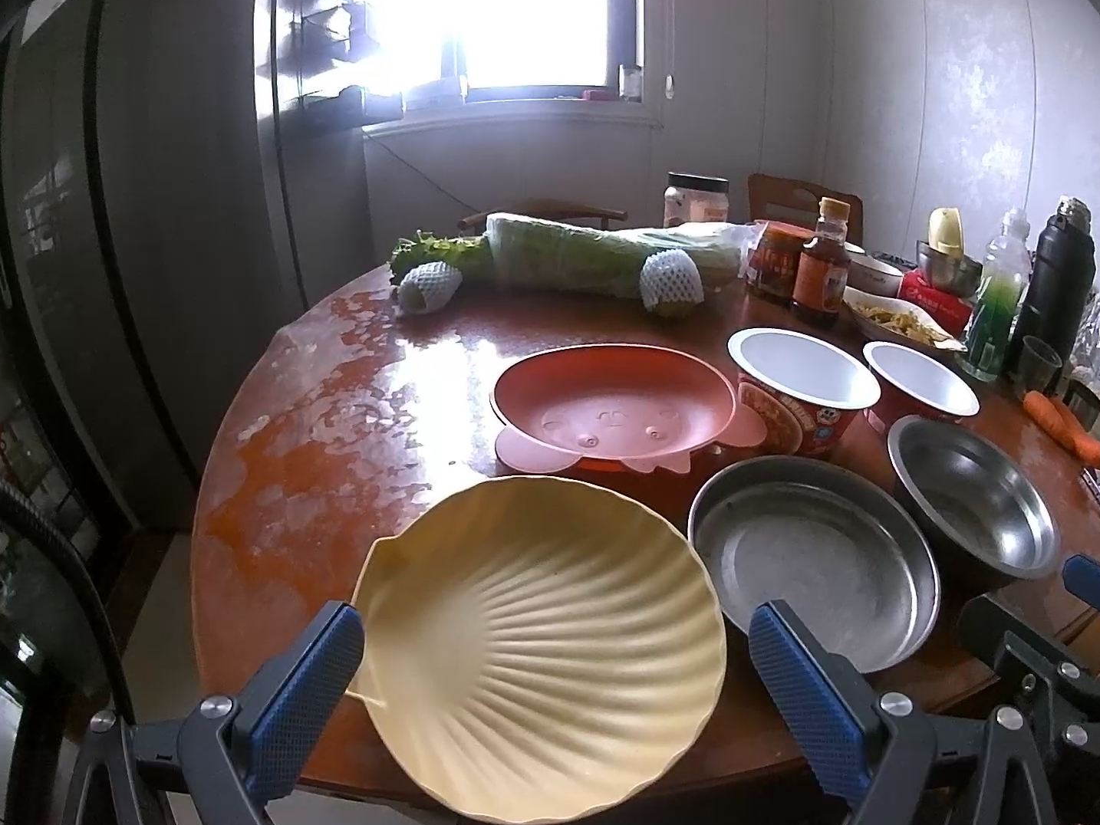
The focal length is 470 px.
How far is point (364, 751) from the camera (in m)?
0.146
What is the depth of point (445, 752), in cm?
14.0
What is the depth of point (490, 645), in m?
0.182
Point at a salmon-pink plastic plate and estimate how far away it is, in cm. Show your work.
Position in the image: (639, 409)
Endpoints: (494, 409), (751, 409)
Size in the image = 751 - 494 = 257 px
Physical size: about 15.9 cm
Depth = focal length * physical size / size in the image = 470 * 15.9 / 257 = 29.1 cm
